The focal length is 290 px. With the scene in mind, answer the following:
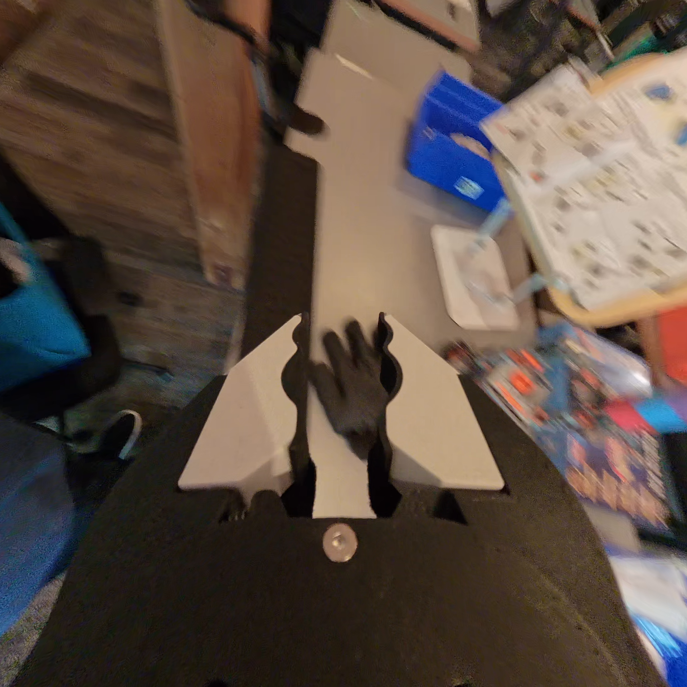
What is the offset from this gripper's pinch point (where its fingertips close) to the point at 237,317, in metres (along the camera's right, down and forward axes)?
(-0.550, -0.120, 1.346)

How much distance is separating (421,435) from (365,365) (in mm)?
353

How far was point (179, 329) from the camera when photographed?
4.555 ft

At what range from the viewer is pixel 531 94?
0.463 metres

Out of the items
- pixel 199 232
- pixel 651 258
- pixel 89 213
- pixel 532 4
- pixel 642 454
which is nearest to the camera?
pixel 651 258

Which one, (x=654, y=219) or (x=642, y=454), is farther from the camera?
(x=642, y=454)

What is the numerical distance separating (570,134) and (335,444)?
0.557m

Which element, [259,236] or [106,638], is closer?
[106,638]

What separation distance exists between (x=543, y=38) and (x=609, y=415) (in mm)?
3198

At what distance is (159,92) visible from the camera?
1778 millimetres

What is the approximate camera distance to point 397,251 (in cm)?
55.4

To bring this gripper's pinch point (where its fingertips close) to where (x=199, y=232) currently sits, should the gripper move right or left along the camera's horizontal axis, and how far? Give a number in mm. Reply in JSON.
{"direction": "left", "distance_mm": 583}

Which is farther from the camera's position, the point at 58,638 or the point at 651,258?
the point at 651,258

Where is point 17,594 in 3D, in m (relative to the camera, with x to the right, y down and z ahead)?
(-0.389, 0.299, 0.344)

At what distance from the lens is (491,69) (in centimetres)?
335.3

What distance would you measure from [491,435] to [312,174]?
0.568 metres

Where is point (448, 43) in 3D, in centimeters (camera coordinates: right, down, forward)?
(58.2, -166.6, 160.2)

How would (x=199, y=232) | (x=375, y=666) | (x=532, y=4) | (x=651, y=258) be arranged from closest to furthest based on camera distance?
(x=375, y=666), (x=651, y=258), (x=199, y=232), (x=532, y=4)

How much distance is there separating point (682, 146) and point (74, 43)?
9.326 ft

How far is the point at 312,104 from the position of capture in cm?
60.2

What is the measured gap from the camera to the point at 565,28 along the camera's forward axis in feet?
9.277

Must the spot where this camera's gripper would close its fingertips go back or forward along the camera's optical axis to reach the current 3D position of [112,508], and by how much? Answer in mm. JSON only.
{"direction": "back", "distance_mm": 95}

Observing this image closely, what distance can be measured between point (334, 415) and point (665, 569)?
495mm

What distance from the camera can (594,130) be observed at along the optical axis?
1.312ft

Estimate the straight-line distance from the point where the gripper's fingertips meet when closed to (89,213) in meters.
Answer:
1.891

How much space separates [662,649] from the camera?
37.8cm

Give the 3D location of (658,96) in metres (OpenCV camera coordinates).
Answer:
(0.422, -0.332, 0.386)
